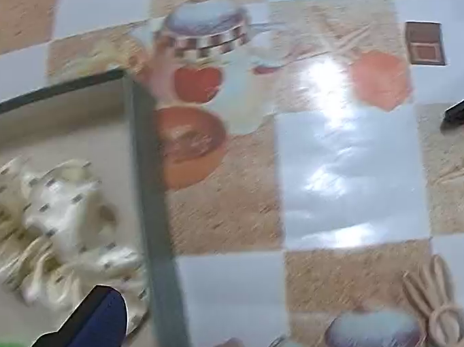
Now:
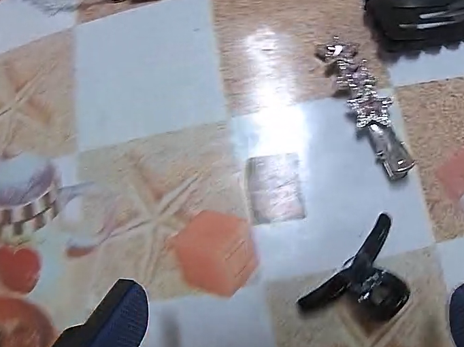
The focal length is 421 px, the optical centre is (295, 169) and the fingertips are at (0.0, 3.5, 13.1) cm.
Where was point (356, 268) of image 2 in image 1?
out of view
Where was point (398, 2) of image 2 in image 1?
out of view
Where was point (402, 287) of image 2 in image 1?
out of view
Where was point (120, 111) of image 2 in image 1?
out of view
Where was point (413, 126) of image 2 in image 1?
out of view
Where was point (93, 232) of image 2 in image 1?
[279, 57]
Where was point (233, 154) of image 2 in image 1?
[395, 17]
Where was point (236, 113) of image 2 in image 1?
out of view
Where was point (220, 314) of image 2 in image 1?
[382, 122]
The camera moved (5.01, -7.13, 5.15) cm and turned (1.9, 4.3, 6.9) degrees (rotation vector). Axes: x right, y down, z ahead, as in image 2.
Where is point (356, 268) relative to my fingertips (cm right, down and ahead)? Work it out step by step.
Same point in image 1: out of view, so can't triangulate
Estimated depth ≈ 14.4 cm
Right of the camera = (x - centre x) × depth / focal length = (356 - 295) × 14.4 / 421 = 2.1 cm
Down from the camera = (y - centre y) × depth / focal length = (268 - 169) × 14.4 / 421 = 3.4 cm
From the fingertips = (right, down, depth) - fingertips = (2.1, 3.4, 14.4) - (0.0, 3.5, 13.1) = (2.1, -0.1, 1.3) cm
Between the fingers? maybe
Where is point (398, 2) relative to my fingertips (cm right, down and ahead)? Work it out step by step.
Same point in image 1: out of view, so can't triangulate
Estimated depth ≈ 16.4 cm
Right of the camera ≈ 4.3 cm
Down from the camera ≈ -7.1 cm
From the fingertips = (right, down, depth) - fingertips = (4.3, -7.1, 16.4) - (0.0, 3.5, 13.1) = (4.3, -10.6, 3.3) cm
Between the fingers? no
